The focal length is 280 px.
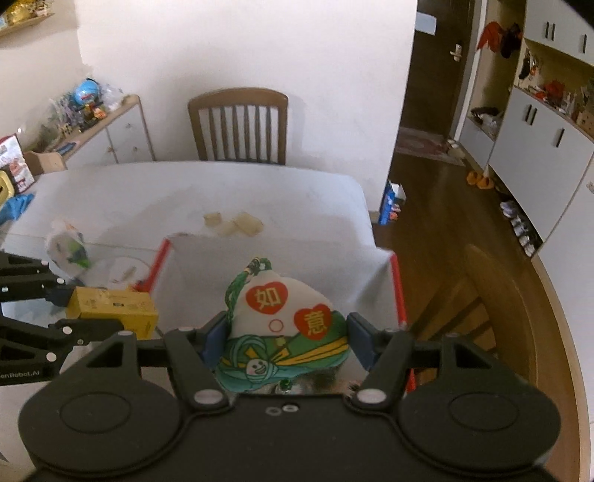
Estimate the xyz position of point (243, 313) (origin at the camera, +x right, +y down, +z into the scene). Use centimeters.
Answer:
(-2.3, 2.9, 12.9)

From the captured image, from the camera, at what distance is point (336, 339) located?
0.13 meters

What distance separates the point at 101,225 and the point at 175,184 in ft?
0.67

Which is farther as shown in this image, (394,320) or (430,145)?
(430,145)

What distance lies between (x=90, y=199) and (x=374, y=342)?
768 mm

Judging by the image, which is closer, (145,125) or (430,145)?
(145,125)

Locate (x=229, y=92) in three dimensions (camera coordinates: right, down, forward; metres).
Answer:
(-0.274, -0.713, 1.053)

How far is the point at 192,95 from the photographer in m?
1.13

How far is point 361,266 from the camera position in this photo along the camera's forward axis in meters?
0.34

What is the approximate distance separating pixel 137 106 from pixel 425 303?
179.8 centimetres

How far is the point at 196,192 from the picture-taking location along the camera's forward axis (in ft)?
1.90

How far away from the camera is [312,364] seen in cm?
12.3

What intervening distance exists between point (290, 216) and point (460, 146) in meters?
2.80

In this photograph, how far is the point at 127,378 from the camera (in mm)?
56

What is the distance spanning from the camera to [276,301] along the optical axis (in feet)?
0.43

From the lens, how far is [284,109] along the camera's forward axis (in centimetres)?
108.0

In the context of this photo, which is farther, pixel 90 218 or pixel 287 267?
pixel 90 218

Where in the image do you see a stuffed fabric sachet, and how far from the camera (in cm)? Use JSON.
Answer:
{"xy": [285, 326], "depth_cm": 12.6}
